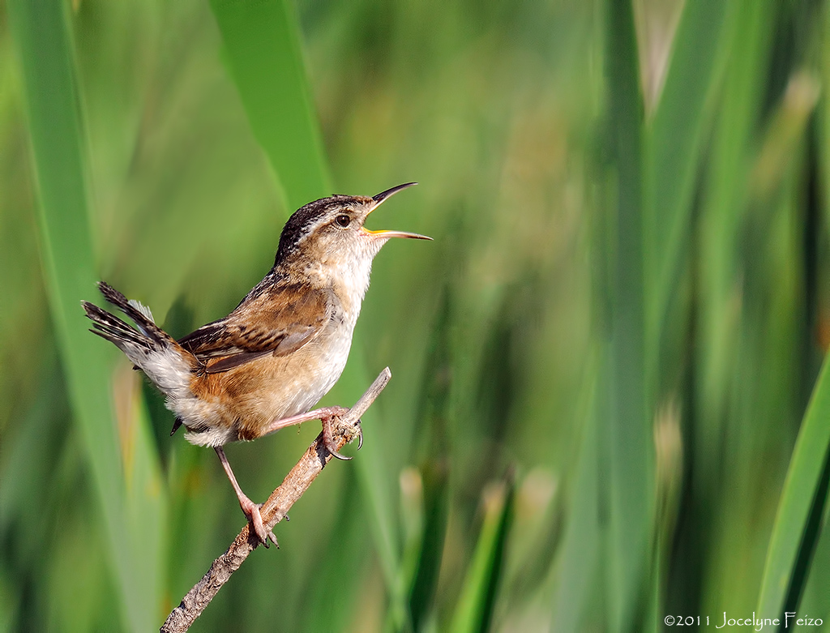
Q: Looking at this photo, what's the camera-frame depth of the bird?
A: 229 mm
